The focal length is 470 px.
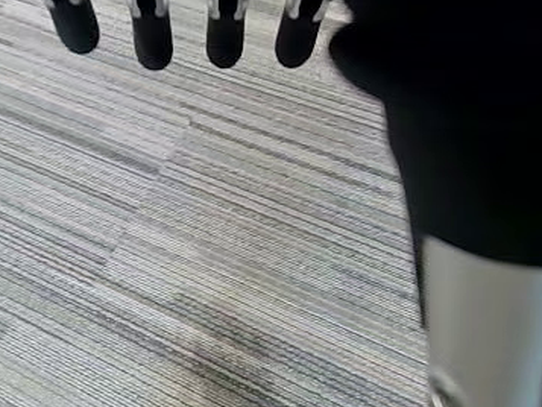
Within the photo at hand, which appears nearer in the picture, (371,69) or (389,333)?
(371,69)

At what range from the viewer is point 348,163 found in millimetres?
652

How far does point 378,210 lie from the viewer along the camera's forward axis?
62.6cm

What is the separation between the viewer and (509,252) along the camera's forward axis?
80 mm

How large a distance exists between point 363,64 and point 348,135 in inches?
23.91

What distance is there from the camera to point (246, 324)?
1.804 ft

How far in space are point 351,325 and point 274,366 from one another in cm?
10.0

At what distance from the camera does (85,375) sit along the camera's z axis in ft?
1.70

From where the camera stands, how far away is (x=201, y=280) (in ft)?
1.86

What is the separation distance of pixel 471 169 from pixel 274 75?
65.5cm

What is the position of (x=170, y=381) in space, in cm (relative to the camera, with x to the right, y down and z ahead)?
(-11.3, 20.0, 51.7)

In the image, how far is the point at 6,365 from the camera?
1.690 feet

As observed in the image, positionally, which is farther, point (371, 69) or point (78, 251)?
point (78, 251)

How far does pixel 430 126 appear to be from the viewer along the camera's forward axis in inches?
2.91

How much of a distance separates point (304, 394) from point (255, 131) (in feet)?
1.12

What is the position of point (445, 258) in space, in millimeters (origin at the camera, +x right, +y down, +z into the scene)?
(29, 9, 86)

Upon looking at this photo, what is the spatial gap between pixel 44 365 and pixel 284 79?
50.1 cm

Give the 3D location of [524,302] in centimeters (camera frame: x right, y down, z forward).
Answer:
(4.0, 1.6, 8.4)

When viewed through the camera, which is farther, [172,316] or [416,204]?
[172,316]

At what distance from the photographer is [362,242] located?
0.61m

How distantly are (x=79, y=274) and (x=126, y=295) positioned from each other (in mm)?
68
